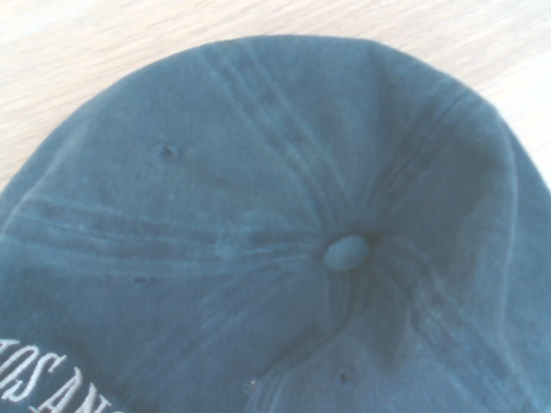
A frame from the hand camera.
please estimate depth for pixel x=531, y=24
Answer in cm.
21.1 centimeters from the camera.
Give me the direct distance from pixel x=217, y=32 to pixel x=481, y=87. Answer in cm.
Somewhere around 11.1 centimeters.
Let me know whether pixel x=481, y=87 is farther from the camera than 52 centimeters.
no
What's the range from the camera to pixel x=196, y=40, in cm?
22.0 centimeters from the camera.
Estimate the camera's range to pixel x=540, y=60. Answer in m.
Its depth is about 0.211 meters.
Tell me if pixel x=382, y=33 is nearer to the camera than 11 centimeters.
no
